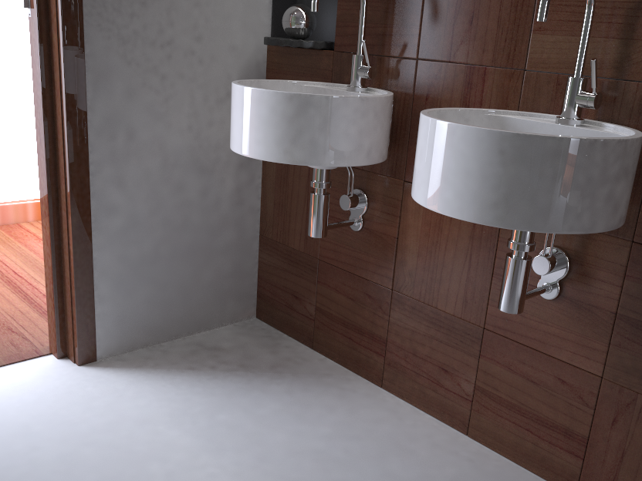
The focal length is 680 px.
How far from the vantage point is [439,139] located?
124cm

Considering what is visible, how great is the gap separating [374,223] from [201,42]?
746 millimetres

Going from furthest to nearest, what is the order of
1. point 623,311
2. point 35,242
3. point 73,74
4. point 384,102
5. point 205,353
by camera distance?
point 35,242 → point 205,353 → point 73,74 → point 384,102 → point 623,311

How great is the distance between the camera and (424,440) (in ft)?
5.88

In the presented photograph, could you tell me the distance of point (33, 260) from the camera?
289 cm

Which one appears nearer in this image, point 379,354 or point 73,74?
point 73,74

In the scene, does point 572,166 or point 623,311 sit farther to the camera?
point 623,311

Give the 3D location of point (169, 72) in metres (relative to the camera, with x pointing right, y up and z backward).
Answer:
(-0.44, 0.49, -2.01)

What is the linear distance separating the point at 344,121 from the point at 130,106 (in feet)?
2.28

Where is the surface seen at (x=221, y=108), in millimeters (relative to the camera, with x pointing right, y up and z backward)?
(-313, 414, -2156)

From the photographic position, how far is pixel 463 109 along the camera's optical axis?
58.7 inches

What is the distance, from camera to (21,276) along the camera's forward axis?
2.71m

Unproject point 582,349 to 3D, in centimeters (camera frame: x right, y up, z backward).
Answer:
(59, -25, -153)

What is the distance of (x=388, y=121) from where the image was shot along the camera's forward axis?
1727mm

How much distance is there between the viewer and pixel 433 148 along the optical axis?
1.26m

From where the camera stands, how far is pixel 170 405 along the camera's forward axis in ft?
6.15

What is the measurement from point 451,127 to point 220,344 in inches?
51.3

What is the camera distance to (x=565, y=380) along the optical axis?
1578 mm

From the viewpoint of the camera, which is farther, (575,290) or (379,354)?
(379,354)

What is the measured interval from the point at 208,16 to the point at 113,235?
0.71 m

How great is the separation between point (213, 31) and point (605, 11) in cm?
113

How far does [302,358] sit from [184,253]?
0.51m

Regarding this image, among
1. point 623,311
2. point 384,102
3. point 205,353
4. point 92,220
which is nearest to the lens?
point 623,311
